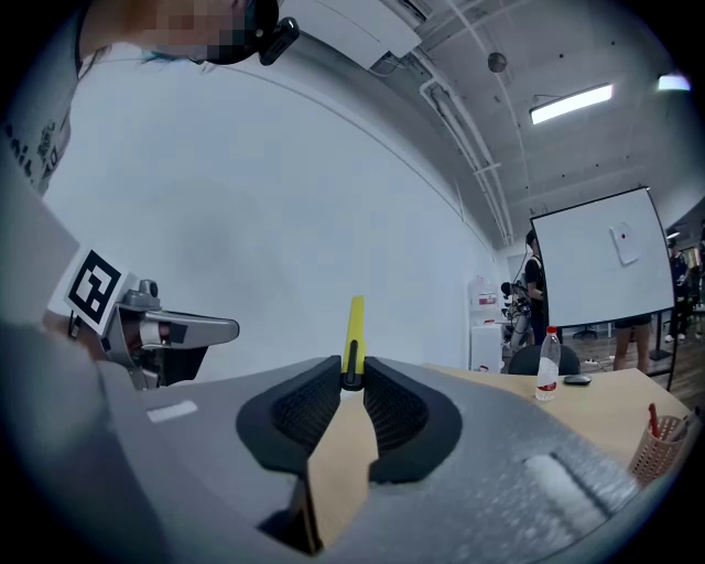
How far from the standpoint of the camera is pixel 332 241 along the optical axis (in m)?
0.596

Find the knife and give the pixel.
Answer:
(355, 328)

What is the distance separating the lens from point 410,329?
0.790 m

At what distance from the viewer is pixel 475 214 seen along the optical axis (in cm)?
230.6

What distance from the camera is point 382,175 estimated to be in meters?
0.864

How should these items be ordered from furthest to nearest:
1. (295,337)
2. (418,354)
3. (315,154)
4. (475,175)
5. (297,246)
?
1. (475,175)
2. (418,354)
3. (315,154)
4. (297,246)
5. (295,337)

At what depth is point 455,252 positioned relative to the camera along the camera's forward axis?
4.501ft

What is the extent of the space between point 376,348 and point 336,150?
2.994 feet

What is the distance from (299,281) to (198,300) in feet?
0.926

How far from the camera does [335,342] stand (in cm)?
53.8

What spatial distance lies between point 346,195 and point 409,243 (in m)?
0.444

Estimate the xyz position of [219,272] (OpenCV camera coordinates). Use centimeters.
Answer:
(-34.8, -1.5, 36.5)

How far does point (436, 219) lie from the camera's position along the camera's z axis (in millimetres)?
1224

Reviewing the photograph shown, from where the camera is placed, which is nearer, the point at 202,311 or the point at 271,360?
the point at 202,311

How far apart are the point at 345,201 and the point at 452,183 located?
1.963m

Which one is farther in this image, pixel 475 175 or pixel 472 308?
pixel 475 175

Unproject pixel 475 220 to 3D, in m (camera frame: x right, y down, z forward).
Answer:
(1.946, -0.918, 2.233)

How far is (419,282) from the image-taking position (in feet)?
2.960
